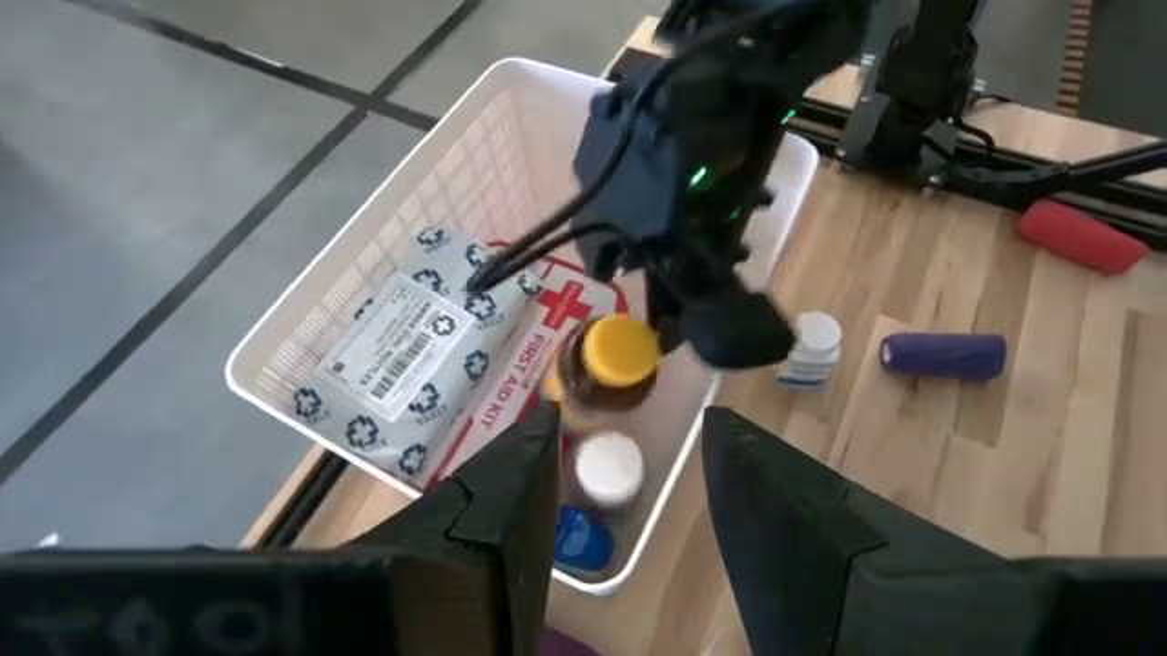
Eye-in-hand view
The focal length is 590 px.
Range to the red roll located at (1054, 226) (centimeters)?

62.7 centimeters

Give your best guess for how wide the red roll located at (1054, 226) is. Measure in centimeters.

4.7 centimeters

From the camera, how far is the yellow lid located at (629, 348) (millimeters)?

414 millimeters

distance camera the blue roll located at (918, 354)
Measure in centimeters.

56.0 centimeters

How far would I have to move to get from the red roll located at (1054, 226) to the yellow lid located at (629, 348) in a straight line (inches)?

21.0 inches

